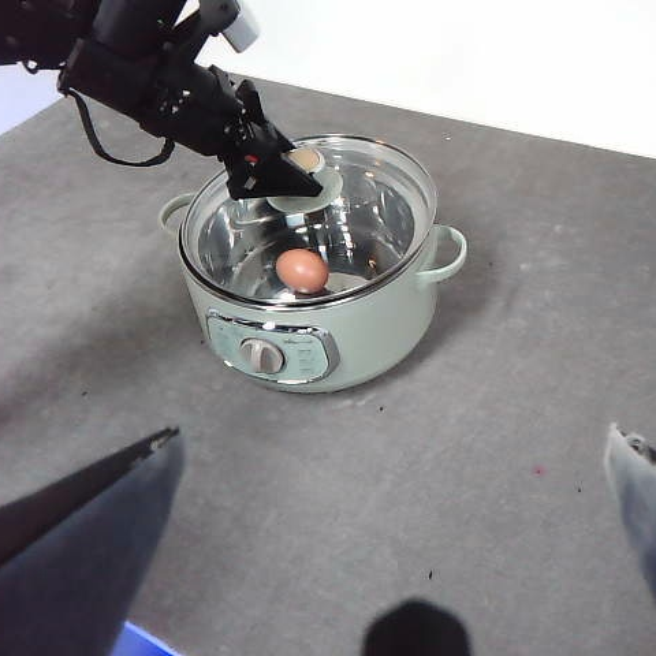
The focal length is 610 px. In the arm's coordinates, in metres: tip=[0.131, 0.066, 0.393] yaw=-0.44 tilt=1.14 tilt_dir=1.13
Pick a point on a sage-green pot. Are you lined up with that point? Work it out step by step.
Sage-green pot: pixel (357, 335)
Spot straight below the gripper: below the image
Error right in the image ≈ -0.045 m
Error up in the image ≈ 0.293 m
Image right, in the arm's axes = (cos(yaw), sin(yaw)) = (cos(-0.44), sin(-0.44)) = (0.905, -0.426)
Image up, in the arm's axes = (-sin(yaw), cos(yaw)) = (0.426, 0.905)
Move = error right · image right + error up · image up = -0.045 · (0.905, -0.426) + 0.293 · (0.426, 0.905) = (0.084, 0.284) m
Target = tip + move = (0.131, 0.066) + (0.084, 0.284) = (0.215, 0.350) m
Length of the move = √(0.084² + 0.284²) = 0.296 m
Lined up (within 0.02 m)? 0.296 ≥ 0.02, so no
